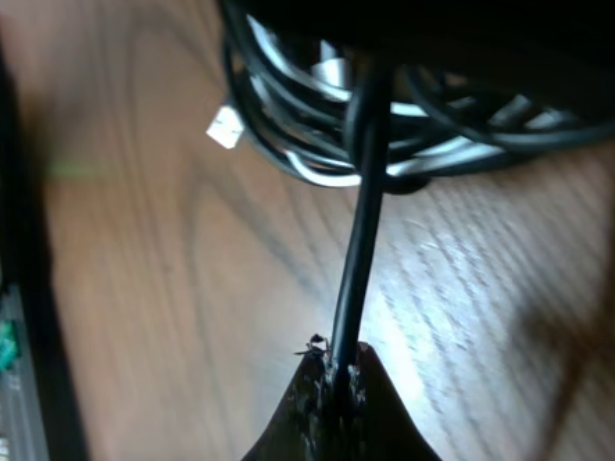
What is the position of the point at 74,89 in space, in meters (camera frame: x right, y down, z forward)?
(-0.157, -0.095, 0.309)

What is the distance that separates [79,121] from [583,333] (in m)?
0.31

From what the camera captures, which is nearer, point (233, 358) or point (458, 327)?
point (458, 327)

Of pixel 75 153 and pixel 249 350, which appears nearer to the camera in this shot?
pixel 249 350

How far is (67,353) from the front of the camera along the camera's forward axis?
294mm

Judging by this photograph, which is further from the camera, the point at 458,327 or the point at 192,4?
the point at 192,4

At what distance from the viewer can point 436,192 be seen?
0.13 meters

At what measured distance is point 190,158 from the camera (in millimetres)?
216

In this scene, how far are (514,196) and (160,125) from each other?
18.1cm

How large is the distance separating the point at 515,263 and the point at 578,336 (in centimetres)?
2.3

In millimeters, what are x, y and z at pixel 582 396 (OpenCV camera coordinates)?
(66, 40, 105)

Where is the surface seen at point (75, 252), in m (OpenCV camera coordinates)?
(-0.147, 0.014, 0.294)

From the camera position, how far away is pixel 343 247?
15.4cm

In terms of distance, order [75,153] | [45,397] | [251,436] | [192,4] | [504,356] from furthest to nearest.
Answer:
1. [75,153]
2. [45,397]
3. [192,4]
4. [251,436]
5. [504,356]

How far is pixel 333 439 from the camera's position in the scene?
2.53 inches

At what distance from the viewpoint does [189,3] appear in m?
0.23

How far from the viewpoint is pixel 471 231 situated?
4.92 inches

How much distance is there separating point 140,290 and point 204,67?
0.12 metres

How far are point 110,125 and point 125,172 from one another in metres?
0.04

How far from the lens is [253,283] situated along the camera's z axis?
0.599 feet

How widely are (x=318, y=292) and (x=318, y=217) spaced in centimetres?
2.7

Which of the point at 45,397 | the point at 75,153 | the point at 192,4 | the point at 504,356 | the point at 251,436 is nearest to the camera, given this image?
the point at 504,356

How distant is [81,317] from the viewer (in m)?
0.28
